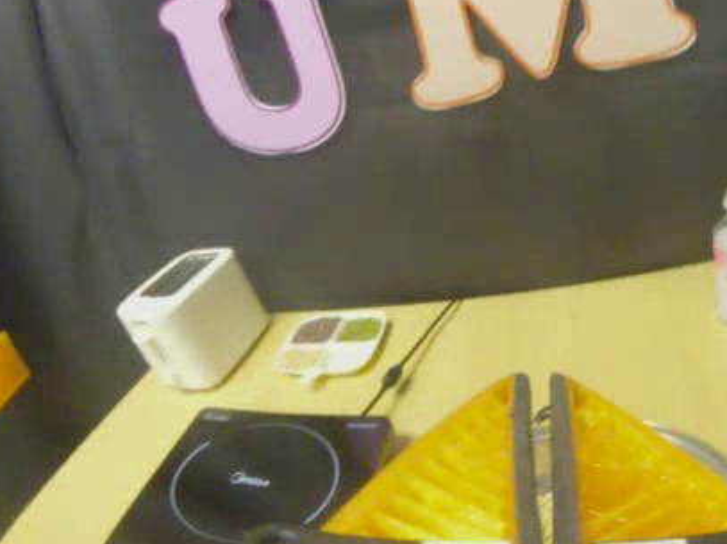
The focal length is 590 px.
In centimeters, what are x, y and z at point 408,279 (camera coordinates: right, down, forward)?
(6.7, 1.2, 86.5)

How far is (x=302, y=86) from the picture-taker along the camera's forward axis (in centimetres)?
72.2

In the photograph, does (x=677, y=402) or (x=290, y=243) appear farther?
(x=290, y=243)

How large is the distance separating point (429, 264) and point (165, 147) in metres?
0.455

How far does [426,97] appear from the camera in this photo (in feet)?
2.269

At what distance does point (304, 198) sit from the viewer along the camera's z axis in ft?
2.715

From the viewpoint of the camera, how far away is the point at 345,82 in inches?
27.96

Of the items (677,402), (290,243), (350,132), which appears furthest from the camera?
(290,243)

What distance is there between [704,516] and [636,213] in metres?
0.713

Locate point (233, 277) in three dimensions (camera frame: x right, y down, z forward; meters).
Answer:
(-0.205, 0.016, 0.884)

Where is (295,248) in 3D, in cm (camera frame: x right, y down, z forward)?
(-10.5, -3.7, 88.2)

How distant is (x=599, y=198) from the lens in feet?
2.322

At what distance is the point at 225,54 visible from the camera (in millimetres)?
729

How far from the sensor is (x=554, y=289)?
0.813 metres

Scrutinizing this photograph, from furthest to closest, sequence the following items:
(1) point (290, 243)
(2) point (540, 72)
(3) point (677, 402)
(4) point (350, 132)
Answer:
(1) point (290, 243), (4) point (350, 132), (2) point (540, 72), (3) point (677, 402)

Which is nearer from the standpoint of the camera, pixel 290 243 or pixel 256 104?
pixel 256 104

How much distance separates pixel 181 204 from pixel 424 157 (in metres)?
0.409

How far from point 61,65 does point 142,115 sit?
0.187 meters

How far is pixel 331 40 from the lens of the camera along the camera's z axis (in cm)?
67.7

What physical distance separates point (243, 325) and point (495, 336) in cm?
38.7

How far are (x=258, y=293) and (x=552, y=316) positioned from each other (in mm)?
469

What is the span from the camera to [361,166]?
77.5 centimetres
